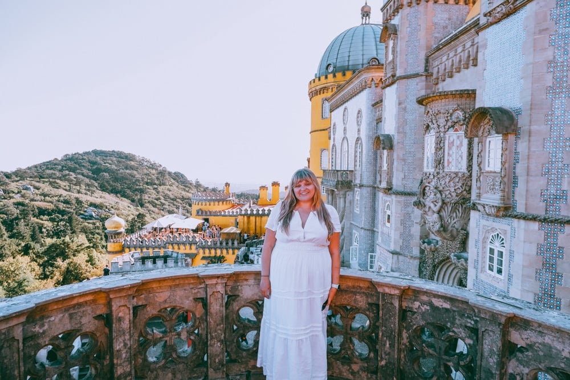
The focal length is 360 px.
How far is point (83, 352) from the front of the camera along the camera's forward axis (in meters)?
2.82

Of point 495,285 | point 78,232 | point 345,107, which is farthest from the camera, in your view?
point 78,232

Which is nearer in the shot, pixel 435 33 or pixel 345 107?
pixel 435 33

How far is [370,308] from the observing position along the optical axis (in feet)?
10.6

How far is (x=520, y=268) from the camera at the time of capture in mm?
6738

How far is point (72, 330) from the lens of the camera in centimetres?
272

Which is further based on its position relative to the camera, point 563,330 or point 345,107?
point 345,107

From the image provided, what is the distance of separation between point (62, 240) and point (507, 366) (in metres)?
39.9

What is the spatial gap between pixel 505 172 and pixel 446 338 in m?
5.39

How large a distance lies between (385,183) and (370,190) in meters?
3.64

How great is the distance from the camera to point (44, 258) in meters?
35.3

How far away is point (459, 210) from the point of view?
946cm

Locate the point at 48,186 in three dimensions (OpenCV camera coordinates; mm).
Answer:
(-40146, -678, 60531)

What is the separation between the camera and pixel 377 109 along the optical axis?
1642 centimetres

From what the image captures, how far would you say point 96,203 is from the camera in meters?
55.5

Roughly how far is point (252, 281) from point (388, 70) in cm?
1220

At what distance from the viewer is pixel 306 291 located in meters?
2.81

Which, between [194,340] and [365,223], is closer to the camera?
[194,340]

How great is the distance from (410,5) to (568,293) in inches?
388

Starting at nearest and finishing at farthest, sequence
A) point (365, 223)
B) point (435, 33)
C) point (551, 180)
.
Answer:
point (551, 180)
point (435, 33)
point (365, 223)

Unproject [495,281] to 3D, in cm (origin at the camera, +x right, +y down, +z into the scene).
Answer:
(448, 195, 759)

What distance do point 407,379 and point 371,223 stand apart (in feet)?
47.0

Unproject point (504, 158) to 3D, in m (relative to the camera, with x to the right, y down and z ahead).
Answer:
(4.30, -0.63, 7.00)
